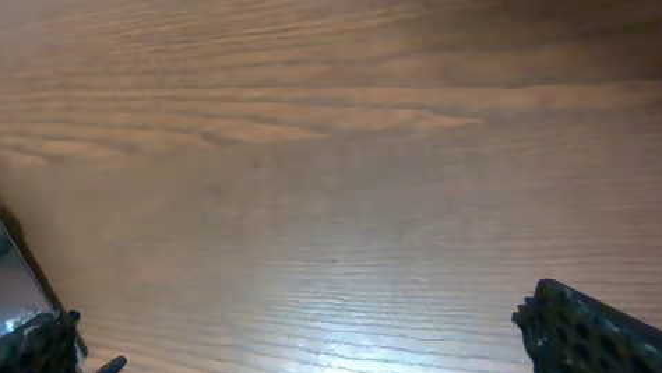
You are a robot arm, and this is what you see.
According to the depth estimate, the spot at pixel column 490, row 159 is 30.6 cm from the camera.
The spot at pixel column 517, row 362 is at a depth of 29.7 cm.
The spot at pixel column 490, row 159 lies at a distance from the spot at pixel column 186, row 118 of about 23.2 cm.
